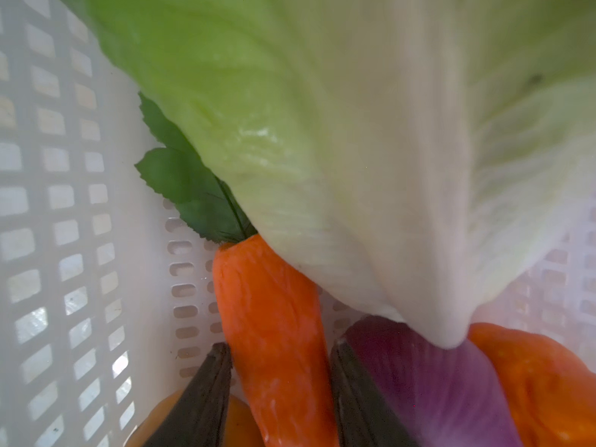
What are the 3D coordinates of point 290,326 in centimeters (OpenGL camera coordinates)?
(-0.3, -3.1, -8.2)

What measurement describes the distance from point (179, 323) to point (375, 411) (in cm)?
9.5

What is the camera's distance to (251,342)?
81mm

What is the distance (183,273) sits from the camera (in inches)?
4.65

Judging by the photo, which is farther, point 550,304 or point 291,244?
point 550,304

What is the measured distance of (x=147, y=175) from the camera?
3.67 inches

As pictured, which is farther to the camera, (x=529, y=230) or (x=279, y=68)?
(x=529, y=230)

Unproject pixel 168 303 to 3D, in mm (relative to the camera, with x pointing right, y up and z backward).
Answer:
(-63, -36, -118)

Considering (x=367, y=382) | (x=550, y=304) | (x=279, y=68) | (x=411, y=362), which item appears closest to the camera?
(x=279, y=68)

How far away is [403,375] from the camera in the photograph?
97 mm

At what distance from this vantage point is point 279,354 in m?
0.081

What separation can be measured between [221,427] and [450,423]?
0.075m

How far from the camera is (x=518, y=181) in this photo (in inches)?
2.65

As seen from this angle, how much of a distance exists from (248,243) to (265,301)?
0.018 m

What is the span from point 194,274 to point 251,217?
6.2 cm

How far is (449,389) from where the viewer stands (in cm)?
9.5

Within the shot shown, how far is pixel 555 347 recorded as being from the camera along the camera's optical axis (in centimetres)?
13.0
